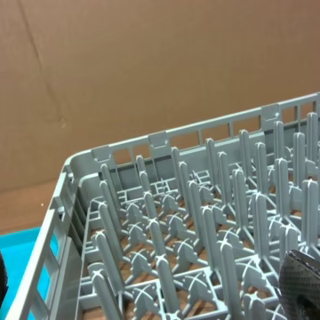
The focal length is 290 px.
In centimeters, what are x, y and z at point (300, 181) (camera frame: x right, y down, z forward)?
(19.6, 3.0, 41.4)

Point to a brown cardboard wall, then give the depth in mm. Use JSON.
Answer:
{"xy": [125, 80], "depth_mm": 556}

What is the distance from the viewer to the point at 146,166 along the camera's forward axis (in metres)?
0.471

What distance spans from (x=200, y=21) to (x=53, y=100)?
12.41 inches

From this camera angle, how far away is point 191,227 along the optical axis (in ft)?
1.282

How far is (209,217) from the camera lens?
0.993ft

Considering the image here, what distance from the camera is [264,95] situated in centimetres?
59.0

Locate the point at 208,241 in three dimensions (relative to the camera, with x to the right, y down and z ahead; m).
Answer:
(0.050, 0.084, 0.304)

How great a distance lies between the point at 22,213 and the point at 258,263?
16.70 inches

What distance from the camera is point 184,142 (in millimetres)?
480

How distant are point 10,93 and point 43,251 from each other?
403mm

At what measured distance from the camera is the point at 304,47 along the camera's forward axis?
555mm

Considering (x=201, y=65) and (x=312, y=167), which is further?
(x=201, y=65)

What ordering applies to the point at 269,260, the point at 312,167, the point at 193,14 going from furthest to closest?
1. the point at 193,14
2. the point at 312,167
3. the point at 269,260

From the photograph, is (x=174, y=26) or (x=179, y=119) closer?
(x=174, y=26)

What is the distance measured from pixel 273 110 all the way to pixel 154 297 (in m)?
0.340

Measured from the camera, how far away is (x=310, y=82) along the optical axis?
1.918 ft

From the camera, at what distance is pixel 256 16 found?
1.726ft
